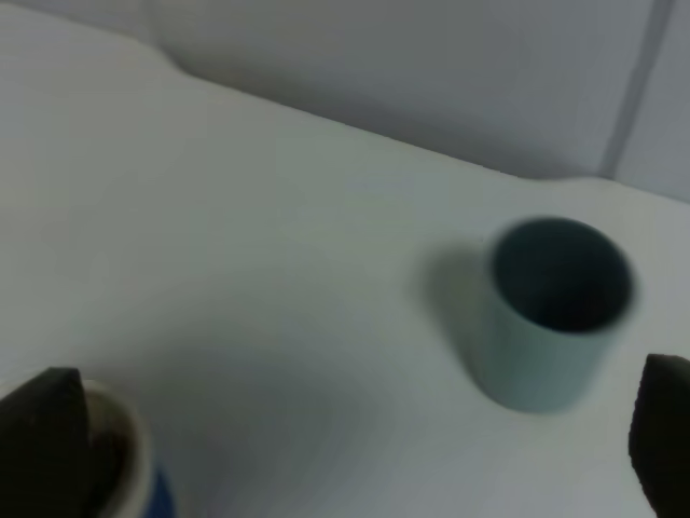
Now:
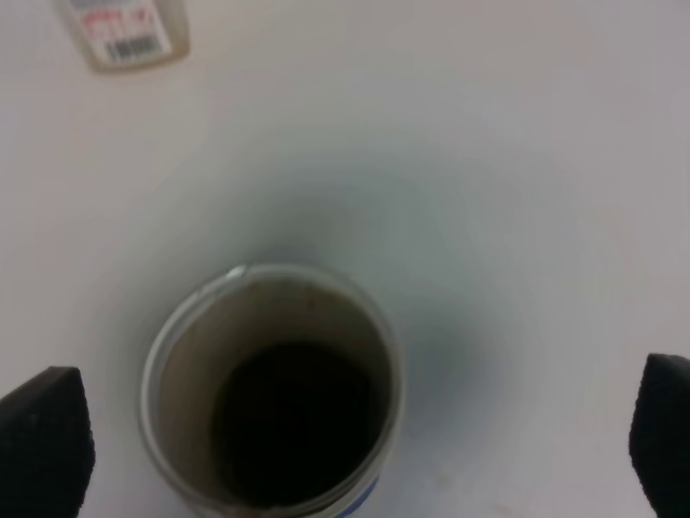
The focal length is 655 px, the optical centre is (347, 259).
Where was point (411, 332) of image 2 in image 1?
[180, 421]
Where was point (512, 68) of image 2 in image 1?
[250, 209]
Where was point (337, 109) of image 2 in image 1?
[116, 259]
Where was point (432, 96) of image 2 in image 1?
[191, 239]
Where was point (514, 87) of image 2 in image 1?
[252, 224]
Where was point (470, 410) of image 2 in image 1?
[227, 470]
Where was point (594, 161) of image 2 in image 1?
[310, 269]
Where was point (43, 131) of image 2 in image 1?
out of view
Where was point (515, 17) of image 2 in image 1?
[251, 171]
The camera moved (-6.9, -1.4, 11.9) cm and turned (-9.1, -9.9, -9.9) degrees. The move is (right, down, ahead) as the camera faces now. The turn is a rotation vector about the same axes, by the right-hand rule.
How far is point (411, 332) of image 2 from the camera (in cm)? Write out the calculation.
Match in image 1: (180, 421)
Lens distortion: small
Without the rotation = (180, 421) rotated by (9.1, 9.9, 9.9) degrees = (284, 291)
Parallax in x = 284 − 411 = -127 px
Pixels from centre = 284 − 347 = -63 px
Depth = (focal length × move right − pixels from centre × move ahead) ÷ parallax = (655 × (-6.9) − (-63) × 11.9) ÷ (-127) = (-4519.5 − (-749.7)) ÷ (-127) = -3769.8 ÷ (-127) = 29.7 cm
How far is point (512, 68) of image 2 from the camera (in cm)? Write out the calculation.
Match in image 1: (250, 209)
Lens distortion: small
Without the rotation = (250, 209) rotated by (9.1, 9.9, 9.9) degrees = (382, 97)
Parallax in x = 382 − 512 = -130 px
Pixels from centre = 382 − 347 = 35 px
Depth = (focal length × move right − pixels from centre × move ahead) ÷ parallax = (655 × (-6.9) − 35 × 11.9) ÷ (-130) = (-4519.5 − 416.5) ÷ (-130) = -4936 ÷ (-130) = 38.0 cm
